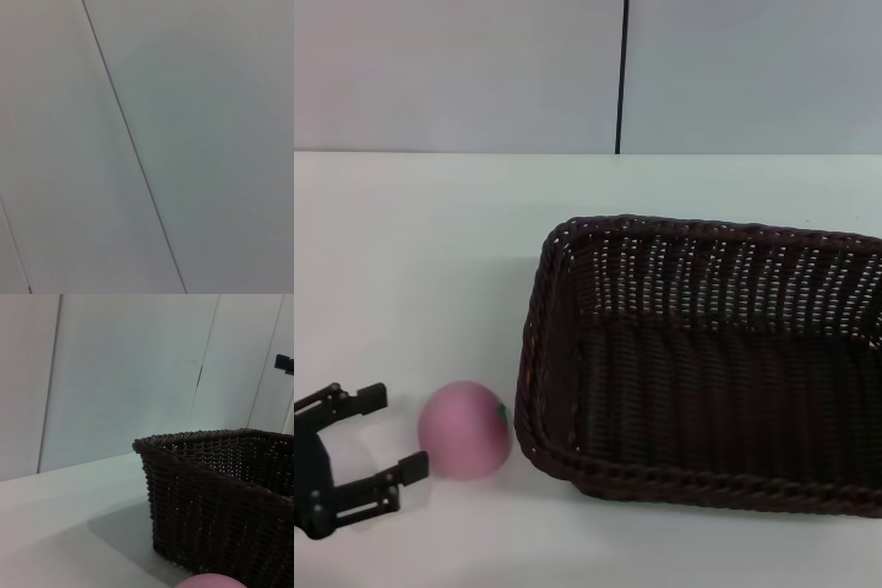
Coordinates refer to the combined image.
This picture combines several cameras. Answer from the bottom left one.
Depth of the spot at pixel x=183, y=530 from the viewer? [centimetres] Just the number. 34.4
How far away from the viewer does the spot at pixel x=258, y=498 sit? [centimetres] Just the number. 27.6
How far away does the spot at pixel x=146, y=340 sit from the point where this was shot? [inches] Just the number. 22.2
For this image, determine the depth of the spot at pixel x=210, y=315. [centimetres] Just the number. 68.6
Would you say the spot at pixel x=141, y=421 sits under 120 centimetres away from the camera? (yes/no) yes
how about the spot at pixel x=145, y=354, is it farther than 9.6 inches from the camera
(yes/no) yes
